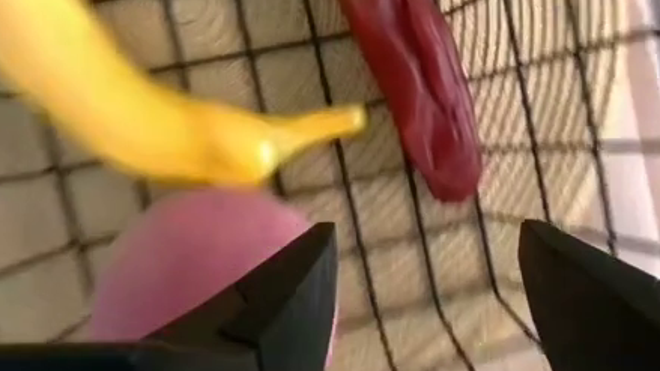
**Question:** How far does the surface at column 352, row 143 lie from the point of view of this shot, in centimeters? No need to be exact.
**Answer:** 20 cm

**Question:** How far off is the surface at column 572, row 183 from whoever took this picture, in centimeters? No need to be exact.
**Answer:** 20 cm

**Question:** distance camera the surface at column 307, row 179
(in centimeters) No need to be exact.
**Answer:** 20 cm

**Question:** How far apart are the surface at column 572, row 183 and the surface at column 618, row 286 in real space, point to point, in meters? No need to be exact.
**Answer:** 0.15 m

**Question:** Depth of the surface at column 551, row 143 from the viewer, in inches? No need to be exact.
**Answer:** 8 in

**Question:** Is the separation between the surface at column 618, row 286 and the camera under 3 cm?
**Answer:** No

